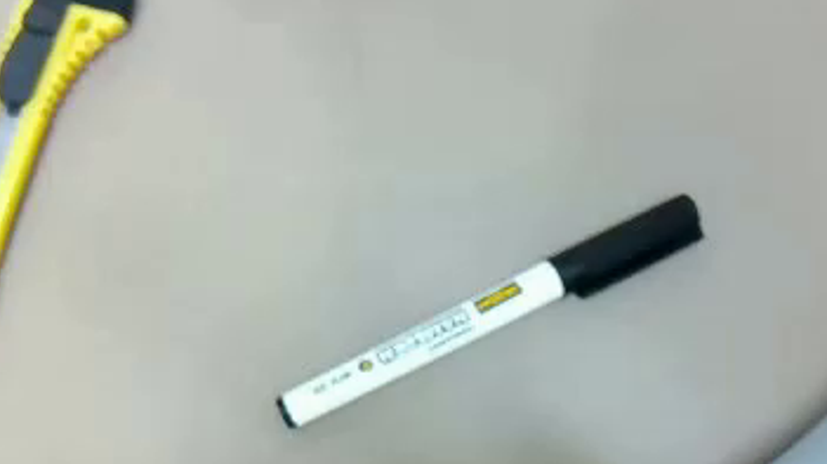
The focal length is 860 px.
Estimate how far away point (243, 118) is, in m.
0.251
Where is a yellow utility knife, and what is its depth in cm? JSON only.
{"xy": [74, 5], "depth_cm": 23.4}
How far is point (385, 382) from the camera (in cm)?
24.7
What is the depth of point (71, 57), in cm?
23.4
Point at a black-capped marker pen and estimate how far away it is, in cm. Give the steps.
Position in the image: (656, 234)
Edge pixels: (286, 418), (695, 214)
Size in the image = √((695 − 286)² + (418 − 214)²) = 457 px
Real size ≈ 13.6 cm
Distance from the camera = focal length × real size / size in the image = 860 × 13.6 / 457 = 25.6 cm
